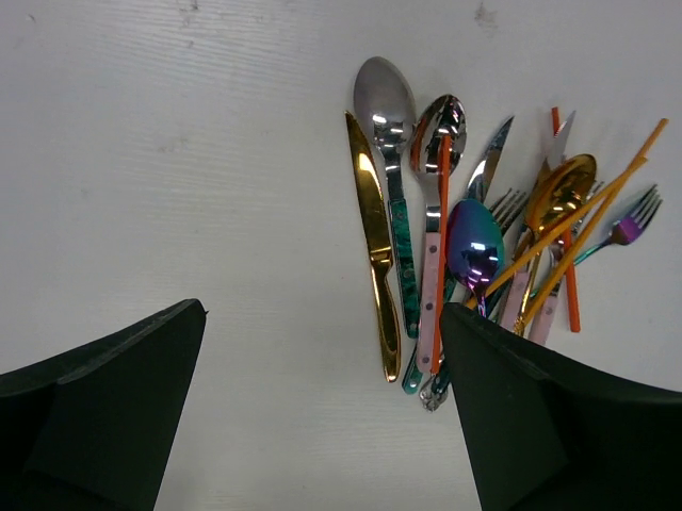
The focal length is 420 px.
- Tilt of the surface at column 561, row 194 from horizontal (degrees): 33
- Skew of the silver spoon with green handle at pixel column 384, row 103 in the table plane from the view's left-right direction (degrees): 86
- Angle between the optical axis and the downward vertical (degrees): 18
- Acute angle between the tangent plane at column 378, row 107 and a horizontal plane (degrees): 4
